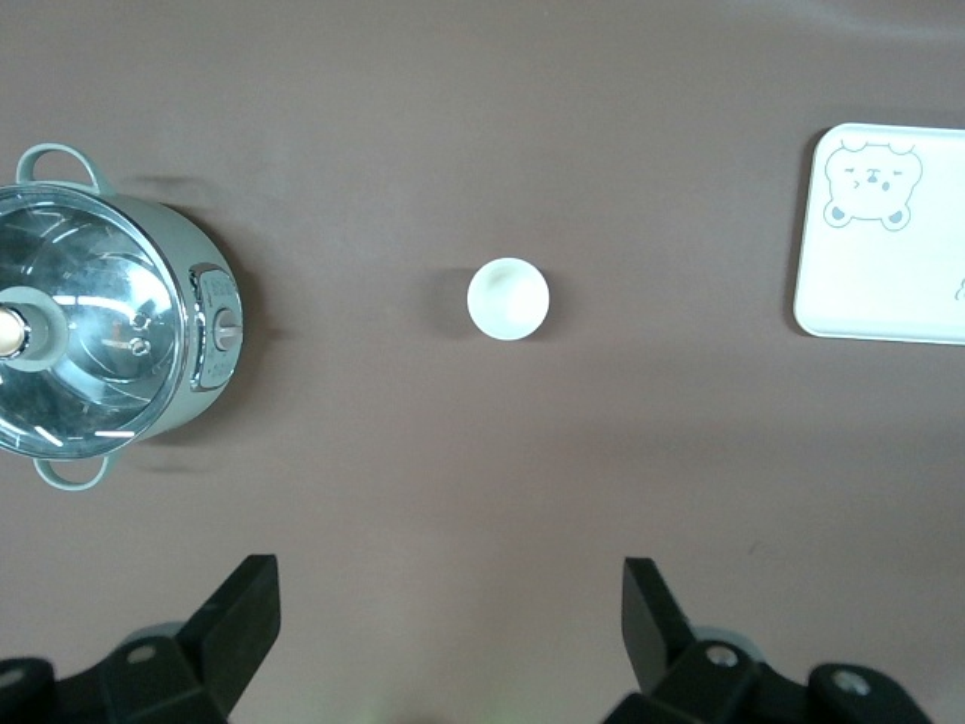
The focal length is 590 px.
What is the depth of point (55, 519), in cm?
67.2
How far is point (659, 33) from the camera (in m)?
0.596
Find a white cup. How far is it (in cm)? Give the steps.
Pixel: (507, 297)
Edge pixels: (508, 258), (508, 340)
Apparent span = 340 − 258 = 82 px
Actual span ≈ 8.1 cm
Depth = focal length × actual span ÷ apparent span = 590 × 8.1 ÷ 82 = 58.3 cm
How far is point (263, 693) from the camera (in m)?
0.704
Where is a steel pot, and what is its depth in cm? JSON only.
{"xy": [122, 302], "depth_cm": 57.2}
